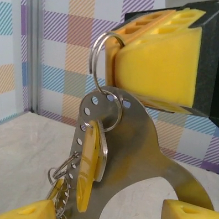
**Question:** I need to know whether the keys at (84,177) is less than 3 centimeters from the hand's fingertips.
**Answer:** Yes

